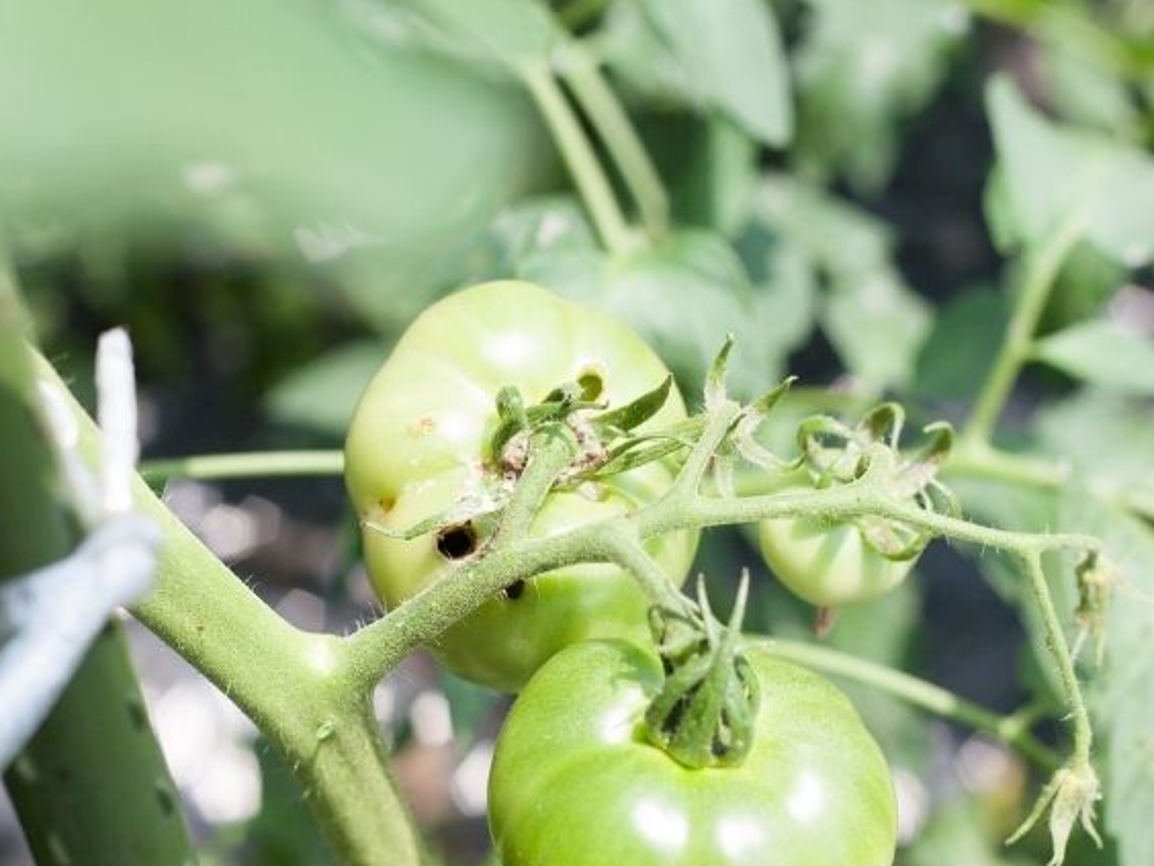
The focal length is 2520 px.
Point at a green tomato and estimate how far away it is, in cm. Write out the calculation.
Location: (449, 451)
Opposite edges: (477, 287), (522, 684)
Apparent size = √((522 − 477)² + (684 − 287)²) = 400 px
True size ≈ 7.1 cm
Depth = focal length × true size ÷ apparent size = 2520 × 7.1 ÷ 400 = 44.7 cm
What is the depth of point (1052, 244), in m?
0.635
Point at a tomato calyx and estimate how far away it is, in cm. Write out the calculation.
Location: (545, 457)
Opposite edges: (385, 535), (672, 387)
Apparent size = √((672 − 385)² + (535 − 387)²) = 323 px
True size ≈ 5.5 cm
Depth = focal length × true size ÷ apparent size = 2520 × 5.5 ÷ 323 = 42.9 cm
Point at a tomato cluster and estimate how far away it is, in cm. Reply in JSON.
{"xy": [598, 676], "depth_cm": 41.7}
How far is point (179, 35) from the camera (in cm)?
22.9
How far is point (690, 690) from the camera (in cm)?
40.2
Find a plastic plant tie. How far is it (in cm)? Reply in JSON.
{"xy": [25, 635], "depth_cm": 34.5}
